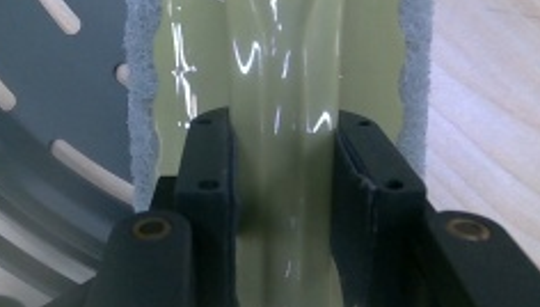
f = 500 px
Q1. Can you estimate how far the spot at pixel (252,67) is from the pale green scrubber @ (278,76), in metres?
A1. 0.005 m

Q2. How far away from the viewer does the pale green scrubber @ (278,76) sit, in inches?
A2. 3.6 in

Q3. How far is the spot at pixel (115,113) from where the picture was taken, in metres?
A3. 0.194 m

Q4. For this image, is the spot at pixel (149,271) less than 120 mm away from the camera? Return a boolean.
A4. True

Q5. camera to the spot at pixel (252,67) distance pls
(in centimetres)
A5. 9.3 cm

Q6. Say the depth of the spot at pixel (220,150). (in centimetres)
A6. 8.7 cm

